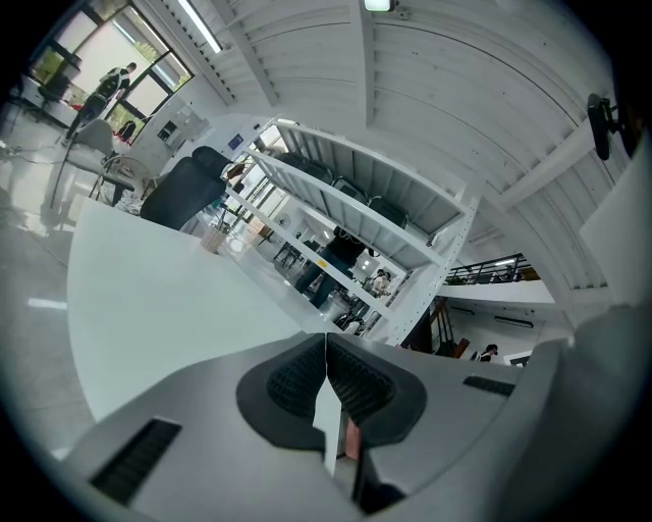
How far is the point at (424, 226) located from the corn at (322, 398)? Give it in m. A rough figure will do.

corn not found

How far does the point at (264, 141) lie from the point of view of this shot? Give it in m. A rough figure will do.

5.0

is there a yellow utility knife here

no

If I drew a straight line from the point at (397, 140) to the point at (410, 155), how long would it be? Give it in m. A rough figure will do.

0.3

